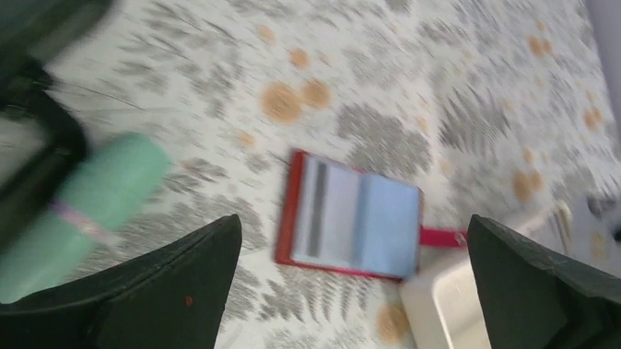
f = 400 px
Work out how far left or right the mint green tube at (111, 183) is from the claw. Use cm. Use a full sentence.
The TCP must translate sideways to align with the mint green tube at (111, 183), by 15.2 centimetres left.
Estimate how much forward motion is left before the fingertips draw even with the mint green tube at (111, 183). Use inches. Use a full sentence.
For the fingertips to be even with the mint green tube at (111, 183), the arm must advance 2.8 inches.
